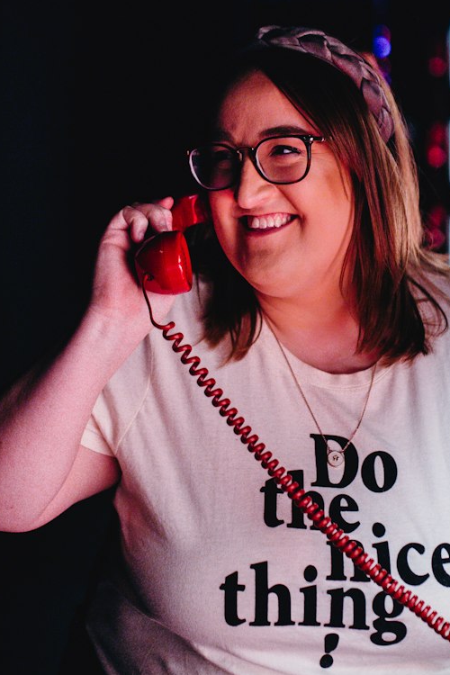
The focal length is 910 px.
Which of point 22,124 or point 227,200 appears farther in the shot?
point 22,124

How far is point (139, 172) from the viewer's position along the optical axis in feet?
17.6

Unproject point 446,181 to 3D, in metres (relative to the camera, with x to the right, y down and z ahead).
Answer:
(1.44, -1.01, 5.78)

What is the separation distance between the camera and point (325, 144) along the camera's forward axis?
1255 mm

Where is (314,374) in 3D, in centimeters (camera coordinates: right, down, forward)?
(12, 5, 123)

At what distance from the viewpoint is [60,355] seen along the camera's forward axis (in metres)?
1.14

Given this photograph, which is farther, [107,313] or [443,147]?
[443,147]

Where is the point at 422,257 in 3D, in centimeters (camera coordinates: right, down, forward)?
(32, -13, 145)

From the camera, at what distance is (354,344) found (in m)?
1.30

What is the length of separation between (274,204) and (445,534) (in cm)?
48

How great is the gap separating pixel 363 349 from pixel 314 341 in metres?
0.07

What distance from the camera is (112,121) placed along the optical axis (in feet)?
16.4

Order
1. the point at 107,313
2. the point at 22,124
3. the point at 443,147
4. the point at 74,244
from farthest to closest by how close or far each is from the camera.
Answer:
1. the point at 443,147
2. the point at 74,244
3. the point at 22,124
4. the point at 107,313

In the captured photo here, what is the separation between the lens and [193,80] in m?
5.50

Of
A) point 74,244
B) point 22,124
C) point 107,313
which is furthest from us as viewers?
point 74,244

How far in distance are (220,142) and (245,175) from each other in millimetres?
74

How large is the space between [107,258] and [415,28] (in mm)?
6039

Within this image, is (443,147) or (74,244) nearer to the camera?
(74,244)

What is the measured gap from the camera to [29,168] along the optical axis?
369cm

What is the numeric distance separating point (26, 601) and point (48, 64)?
2.22 m

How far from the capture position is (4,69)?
129 inches

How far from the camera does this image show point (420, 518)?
1.18 meters

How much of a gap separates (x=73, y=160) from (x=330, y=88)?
11.2 ft
